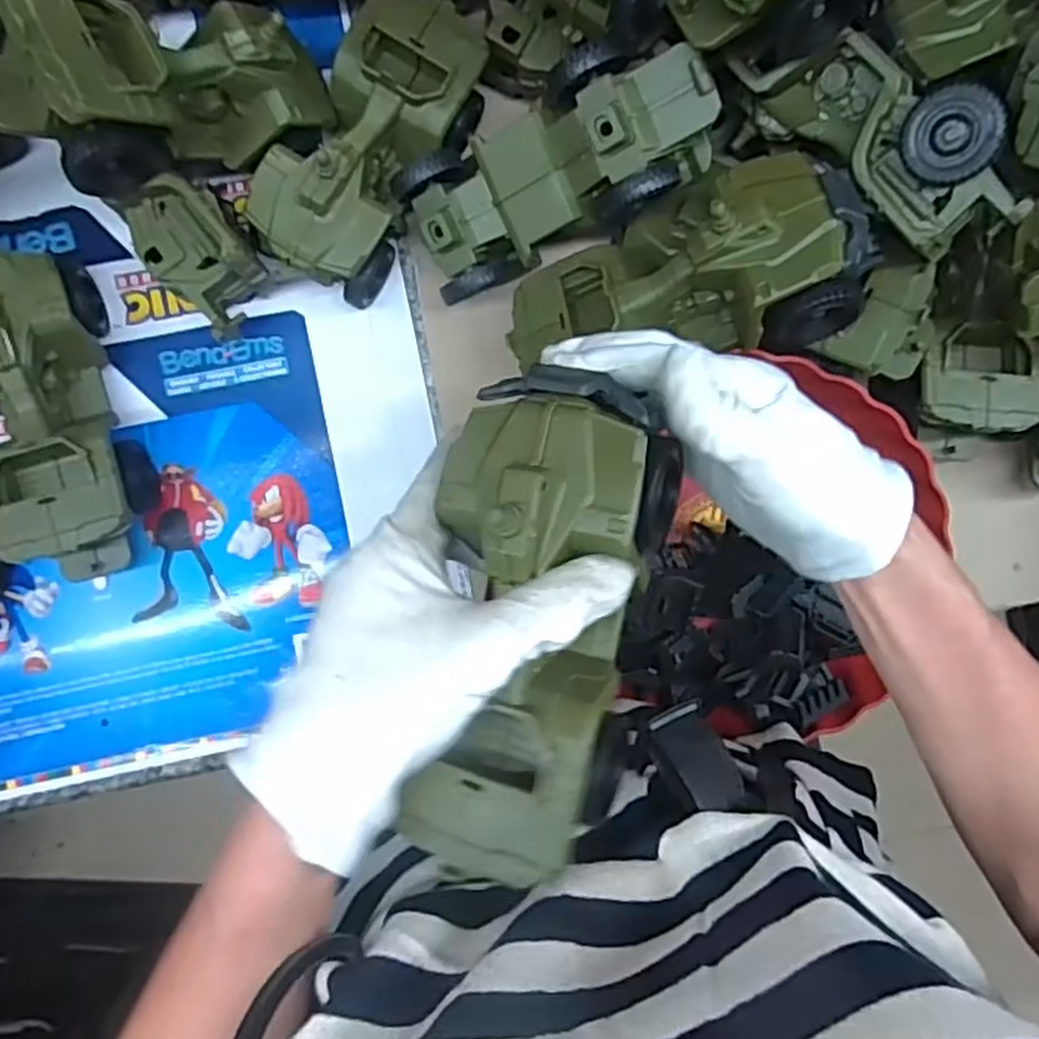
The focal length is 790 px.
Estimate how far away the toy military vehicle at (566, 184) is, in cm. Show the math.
Edge pixels: (426, 246), (714, 88)
Physical span ≈ 18.7 cm
Span in pixels = √((714 - 426)² + (246 - 88)²) = 328 px
Depth = focal length × physical span / span in pixels = 790 × 18.7 / 328 = 45.0 cm
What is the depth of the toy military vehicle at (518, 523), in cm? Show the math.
Edge pixels: (585, 370), (474, 876)
Physical span ≈ 19.5 cm
Span in pixels = √((585 - 474)² + (876 - 370)²) = 518 px
Depth = focal length × physical span / span in pixels = 790 × 19.5 / 518 = 29.7 cm
